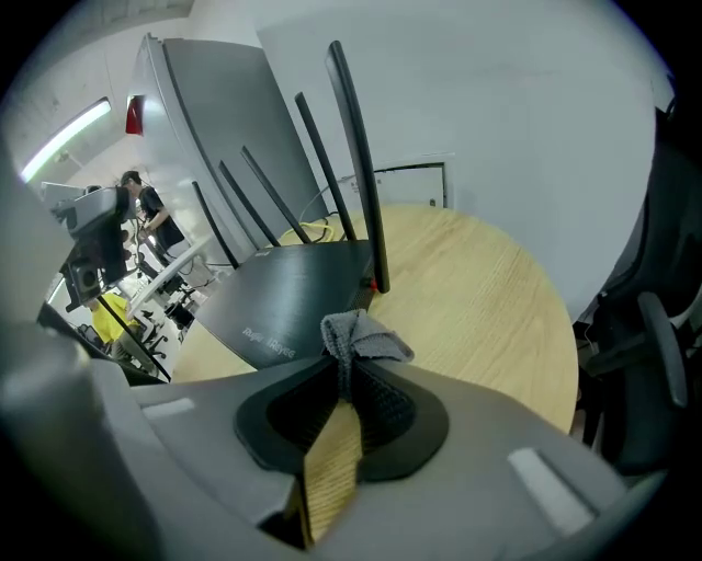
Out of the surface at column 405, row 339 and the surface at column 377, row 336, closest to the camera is the surface at column 377, row 336.
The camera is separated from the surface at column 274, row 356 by 11 cm.
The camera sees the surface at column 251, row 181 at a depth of 44 cm.
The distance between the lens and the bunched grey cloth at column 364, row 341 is 10 cm.
